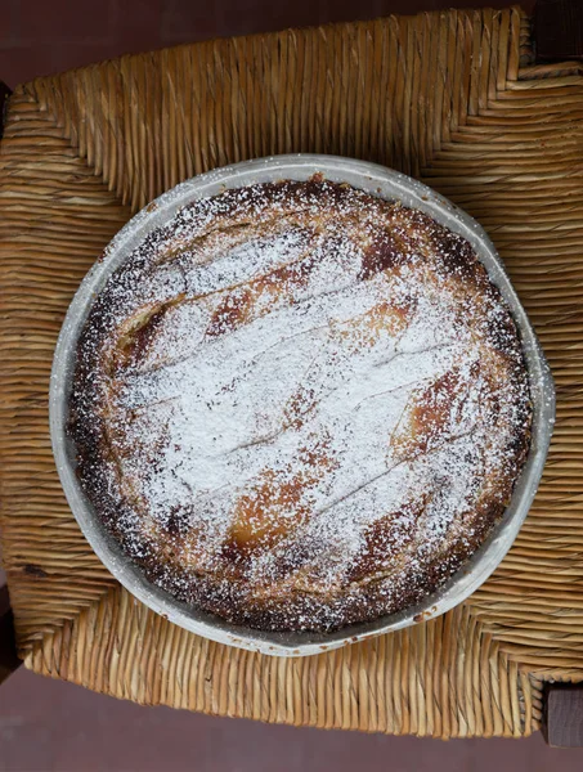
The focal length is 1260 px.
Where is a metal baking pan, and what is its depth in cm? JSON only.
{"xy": [373, 185], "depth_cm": 67.3}
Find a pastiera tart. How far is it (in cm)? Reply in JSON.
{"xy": [301, 404], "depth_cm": 66.7}
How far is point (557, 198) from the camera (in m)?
0.730
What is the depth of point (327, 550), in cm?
68.0
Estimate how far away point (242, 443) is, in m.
0.673
